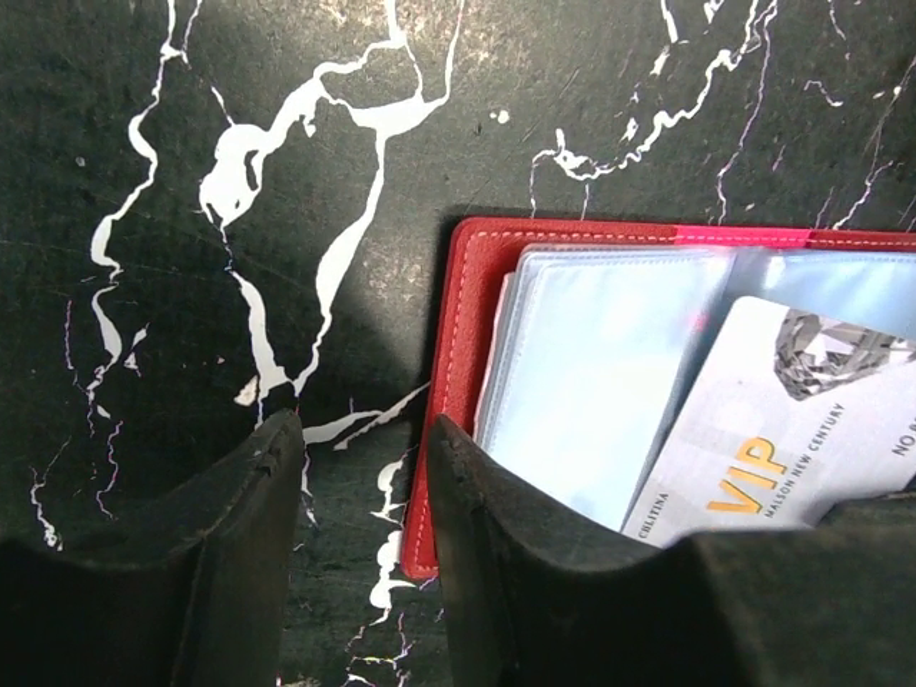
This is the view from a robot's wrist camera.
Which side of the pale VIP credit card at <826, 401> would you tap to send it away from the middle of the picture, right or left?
Left
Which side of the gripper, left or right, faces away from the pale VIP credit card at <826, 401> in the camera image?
Left
